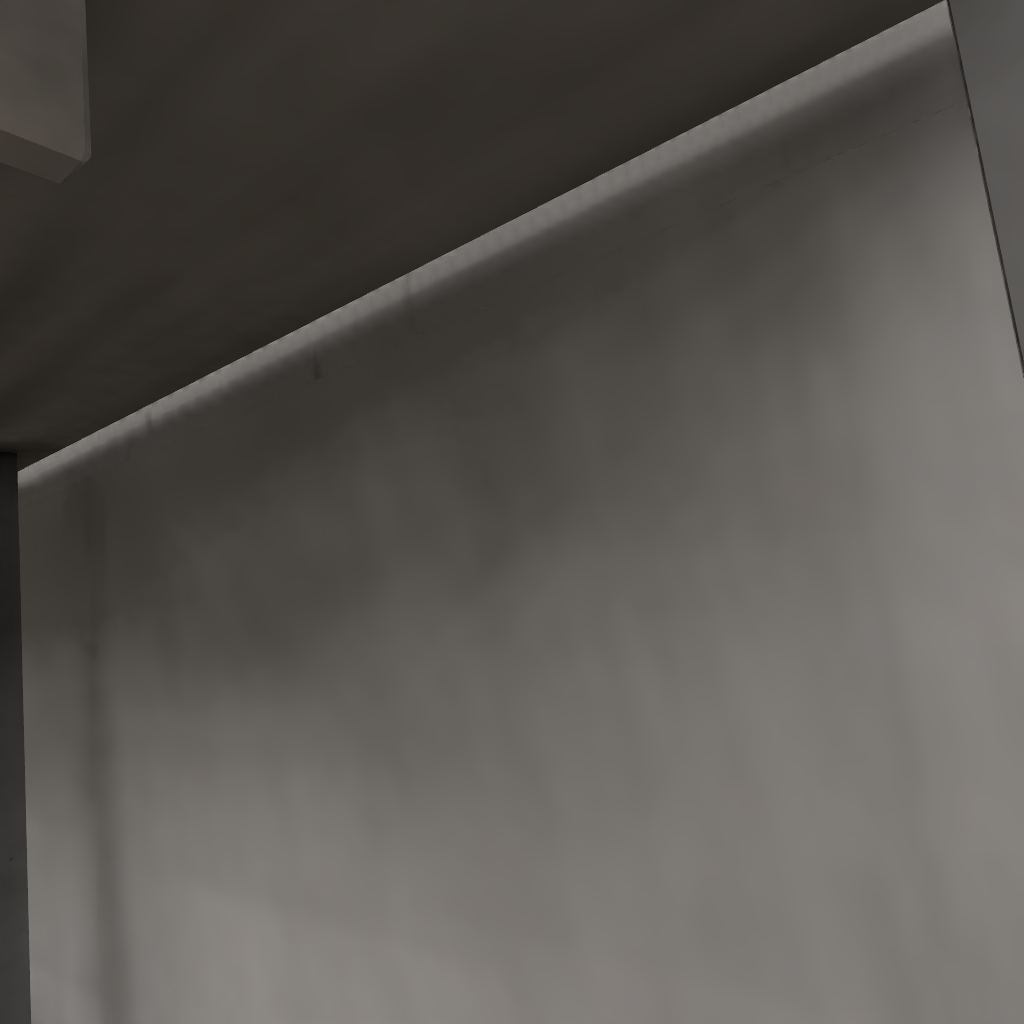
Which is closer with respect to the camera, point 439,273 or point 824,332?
point 824,332

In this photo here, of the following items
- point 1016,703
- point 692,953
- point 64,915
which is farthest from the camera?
point 64,915

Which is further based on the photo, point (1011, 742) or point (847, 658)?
point (847, 658)

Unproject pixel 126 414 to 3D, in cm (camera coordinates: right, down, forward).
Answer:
(-33.5, -8.5, 62.0)

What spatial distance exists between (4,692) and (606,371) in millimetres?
642

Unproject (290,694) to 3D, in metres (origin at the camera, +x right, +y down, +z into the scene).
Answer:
(-0.160, 0.132, 0.517)

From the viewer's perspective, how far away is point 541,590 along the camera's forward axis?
387mm

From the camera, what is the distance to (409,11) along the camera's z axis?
0.237 m

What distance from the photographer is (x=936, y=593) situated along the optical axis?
0.906ft

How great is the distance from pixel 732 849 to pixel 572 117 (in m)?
0.326

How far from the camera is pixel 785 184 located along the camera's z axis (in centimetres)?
31.6

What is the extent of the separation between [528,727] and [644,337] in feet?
0.706

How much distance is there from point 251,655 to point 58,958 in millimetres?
477

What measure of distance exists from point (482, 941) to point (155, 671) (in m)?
0.392

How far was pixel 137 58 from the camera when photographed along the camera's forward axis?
0.244 m

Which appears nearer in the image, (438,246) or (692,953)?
(692,953)

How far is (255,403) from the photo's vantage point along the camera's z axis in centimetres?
55.5

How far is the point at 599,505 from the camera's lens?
0.367 metres

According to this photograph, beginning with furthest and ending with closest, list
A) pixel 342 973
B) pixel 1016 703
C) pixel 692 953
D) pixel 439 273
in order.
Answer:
pixel 342 973, pixel 439 273, pixel 692 953, pixel 1016 703

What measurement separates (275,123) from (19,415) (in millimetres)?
448

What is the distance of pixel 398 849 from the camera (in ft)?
1.463

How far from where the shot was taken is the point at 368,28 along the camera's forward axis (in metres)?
0.242

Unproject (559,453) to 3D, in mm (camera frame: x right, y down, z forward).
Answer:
(26, -31, 383)
